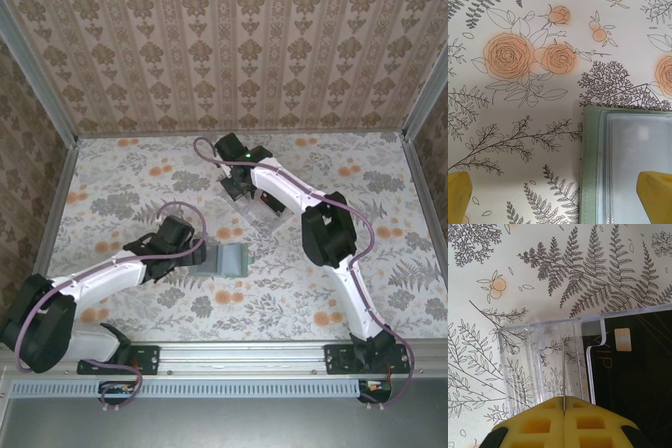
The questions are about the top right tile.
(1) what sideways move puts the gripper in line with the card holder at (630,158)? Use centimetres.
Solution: 5.4 cm right, more or less.
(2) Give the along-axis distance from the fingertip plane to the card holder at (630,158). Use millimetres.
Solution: 39 mm along the approach axis.
